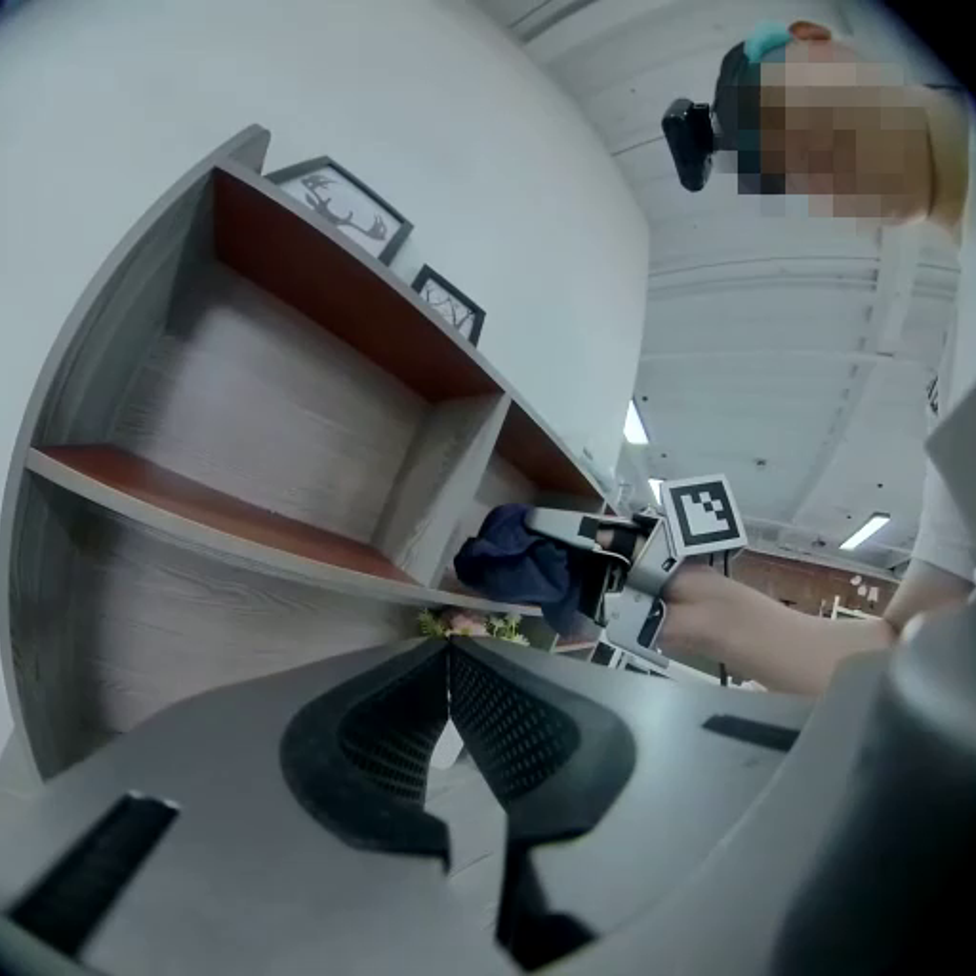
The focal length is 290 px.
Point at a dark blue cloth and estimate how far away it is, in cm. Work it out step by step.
Pixel: (511, 565)
Edge pixels: (478, 533), (578, 593)
Size in the image = sqrt((578 - 478)^2 + (593 - 533)^2) = 117 px
Actual size ≈ 11.8 cm
Distance = focal length * actual size / size in the image = 290 * 11.8 / 117 = 29.2 cm
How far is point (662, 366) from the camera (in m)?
2.060
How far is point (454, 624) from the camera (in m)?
0.373
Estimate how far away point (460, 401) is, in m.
0.326
